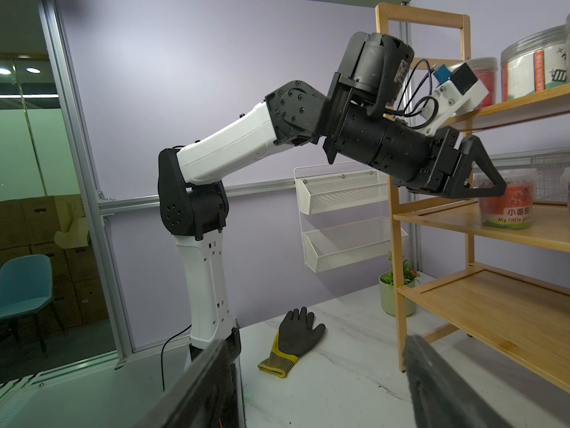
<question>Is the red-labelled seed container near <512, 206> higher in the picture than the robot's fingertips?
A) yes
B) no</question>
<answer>A</answer>
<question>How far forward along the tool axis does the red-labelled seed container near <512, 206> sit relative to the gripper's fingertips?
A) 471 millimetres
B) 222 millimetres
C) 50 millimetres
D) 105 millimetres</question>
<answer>B</answer>
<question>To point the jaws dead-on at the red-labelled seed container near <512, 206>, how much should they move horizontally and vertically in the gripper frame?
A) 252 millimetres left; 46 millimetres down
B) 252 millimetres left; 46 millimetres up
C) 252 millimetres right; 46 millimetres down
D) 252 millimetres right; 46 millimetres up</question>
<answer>C</answer>
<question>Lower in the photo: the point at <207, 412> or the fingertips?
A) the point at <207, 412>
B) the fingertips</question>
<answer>A</answer>
